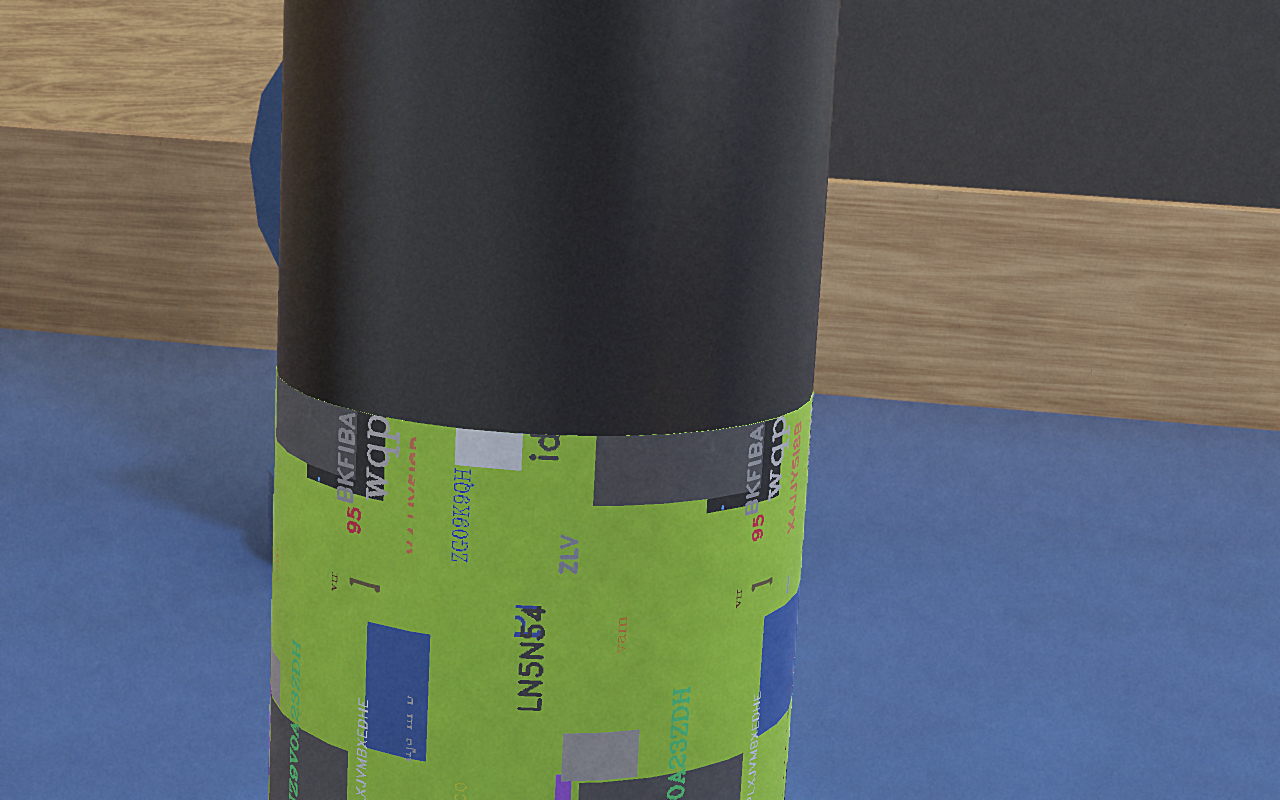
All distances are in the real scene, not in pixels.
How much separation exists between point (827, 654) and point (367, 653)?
0.399 metres

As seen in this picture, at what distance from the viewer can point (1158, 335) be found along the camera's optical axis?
109.9 cm

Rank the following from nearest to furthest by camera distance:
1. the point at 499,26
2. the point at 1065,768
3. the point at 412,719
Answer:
the point at 499,26 → the point at 412,719 → the point at 1065,768

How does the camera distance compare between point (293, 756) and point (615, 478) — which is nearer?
point (615, 478)

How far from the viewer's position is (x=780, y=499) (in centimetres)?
35.0

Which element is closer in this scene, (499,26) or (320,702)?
(499,26)

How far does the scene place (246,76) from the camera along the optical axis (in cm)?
494.6

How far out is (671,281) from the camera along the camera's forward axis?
32.4 cm

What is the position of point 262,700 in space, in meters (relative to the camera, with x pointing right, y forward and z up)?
(-0.111, 0.653, -0.088)

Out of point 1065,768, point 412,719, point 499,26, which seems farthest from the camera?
point 1065,768

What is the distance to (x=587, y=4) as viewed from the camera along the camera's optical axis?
312mm

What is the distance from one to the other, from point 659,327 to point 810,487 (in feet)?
2.029

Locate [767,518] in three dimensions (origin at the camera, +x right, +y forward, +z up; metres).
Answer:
(0.020, 0.347, -0.018)

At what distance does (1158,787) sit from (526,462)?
35.3 cm

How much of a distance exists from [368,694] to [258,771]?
0.272 m

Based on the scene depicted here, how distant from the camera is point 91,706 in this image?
641mm

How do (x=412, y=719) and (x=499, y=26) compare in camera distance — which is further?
(x=412, y=719)

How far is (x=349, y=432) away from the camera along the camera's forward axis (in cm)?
33.5

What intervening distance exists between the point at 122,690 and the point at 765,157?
0.387 metres

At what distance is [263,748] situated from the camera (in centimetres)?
61.6

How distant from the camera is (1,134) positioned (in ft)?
3.811

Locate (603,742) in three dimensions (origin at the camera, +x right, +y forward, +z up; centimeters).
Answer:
(-0.6, 33.6, -5.2)

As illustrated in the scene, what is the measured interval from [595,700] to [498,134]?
8.6 centimetres
